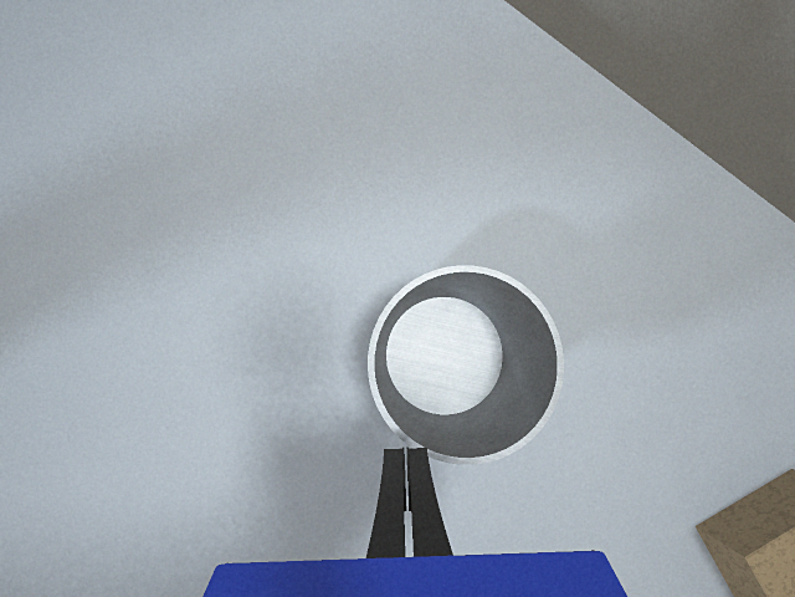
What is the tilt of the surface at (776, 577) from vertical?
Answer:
Approximately 90 deg
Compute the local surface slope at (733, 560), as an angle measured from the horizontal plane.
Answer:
Approximately 90 deg
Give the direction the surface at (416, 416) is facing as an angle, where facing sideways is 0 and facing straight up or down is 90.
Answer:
Approximately 9 deg
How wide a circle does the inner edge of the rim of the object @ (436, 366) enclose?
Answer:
Approximately 86 mm
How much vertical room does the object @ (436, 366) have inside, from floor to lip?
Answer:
Approximately 72 mm
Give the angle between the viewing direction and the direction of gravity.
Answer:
Approximately 5 deg
